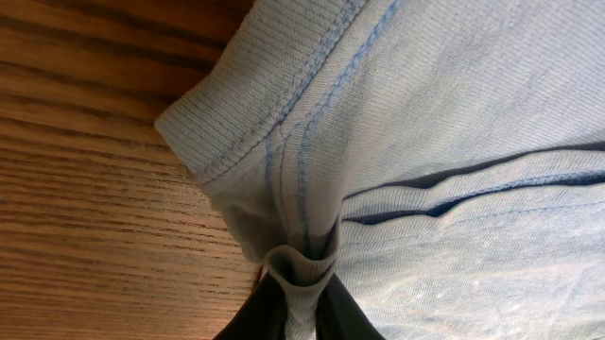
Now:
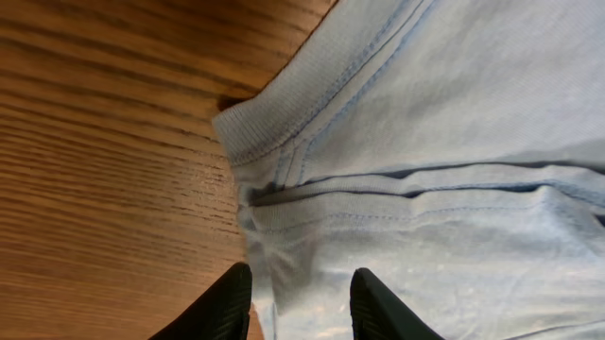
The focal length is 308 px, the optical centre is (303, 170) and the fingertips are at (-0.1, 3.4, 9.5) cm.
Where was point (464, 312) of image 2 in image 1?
[508, 328]
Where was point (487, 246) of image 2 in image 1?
[534, 249]
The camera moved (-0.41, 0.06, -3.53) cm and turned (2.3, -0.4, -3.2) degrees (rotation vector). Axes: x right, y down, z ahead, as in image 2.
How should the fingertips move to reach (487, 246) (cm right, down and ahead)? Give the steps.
In image 1: (534, 249)
Lens distortion: small
Corrected for the turn = (534, 249) rotated by (-2.3, 0.4, 3.2) degrees = (535, 276)
Disparity in x = 535 - 487 = 48 px
Pixels from centre = 535 - 303 = 232 px
Depth = (focal length × move right - pixels from centre × move ahead) / disparity = (308 × (-0.41) - 232 × (-3.53)) / 48 = (-126.28 - (-818.96)) / 48 = 692.68 / 48 = 14.4 cm
Right of the camera = (x - centre x) × depth / focal length = (487 - 303) × 14.4 / 308 = 8.6 cm
Down from the camera = (y - centre y) × depth / focal length = (246 - 170) × 14.4 / 308 = 3.6 cm
From the fingertips = (right, down, depth) - fingertips = (8.6, 3.6, 14.4) - (-0.1, 3.4, 9.5) = (8.7, 0.2, 4.9) cm
Would closing now pinch that exact spot? no
